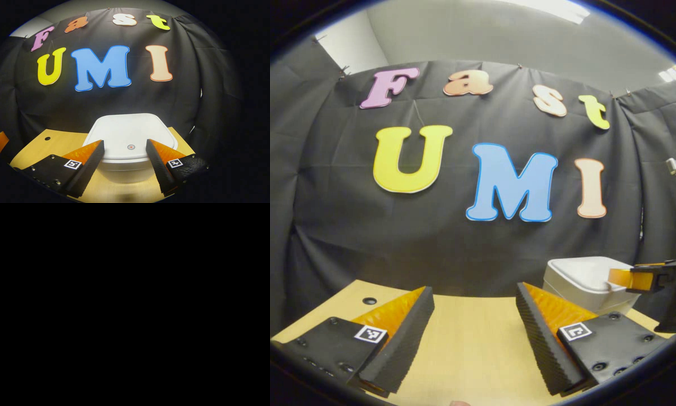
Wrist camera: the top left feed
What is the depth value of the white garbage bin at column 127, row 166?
The camera is separated from the white garbage bin at column 127, row 166 by 12.6 cm.
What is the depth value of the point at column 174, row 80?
The camera is separated from the point at column 174, row 80 by 55.4 cm.
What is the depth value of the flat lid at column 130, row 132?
The camera is separated from the flat lid at column 130, row 132 by 20.7 cm.
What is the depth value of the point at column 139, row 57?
The camera is separated from the point at column 139, row 57 by 47.4 cm.
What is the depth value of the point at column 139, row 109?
The camera is separated from the point at column 139, row 109 by 55.5 cm.
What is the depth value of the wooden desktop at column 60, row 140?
The camera is separated from the wooden desktop at column 60, row 140 by 38.6 cm.
